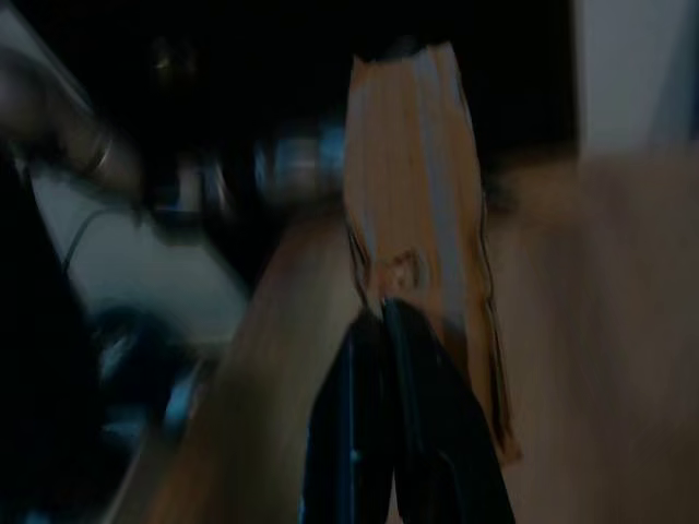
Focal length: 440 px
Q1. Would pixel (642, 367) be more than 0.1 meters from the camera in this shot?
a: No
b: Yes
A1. b

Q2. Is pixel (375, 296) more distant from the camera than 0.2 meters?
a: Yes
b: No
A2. b

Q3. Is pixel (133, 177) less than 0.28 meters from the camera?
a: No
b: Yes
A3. a

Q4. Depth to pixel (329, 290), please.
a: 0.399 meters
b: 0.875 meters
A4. a

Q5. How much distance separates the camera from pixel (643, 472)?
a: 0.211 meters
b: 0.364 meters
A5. a

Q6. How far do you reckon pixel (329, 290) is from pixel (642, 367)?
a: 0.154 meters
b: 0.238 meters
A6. b

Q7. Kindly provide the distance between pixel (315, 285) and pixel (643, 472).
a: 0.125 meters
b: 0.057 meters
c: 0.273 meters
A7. c

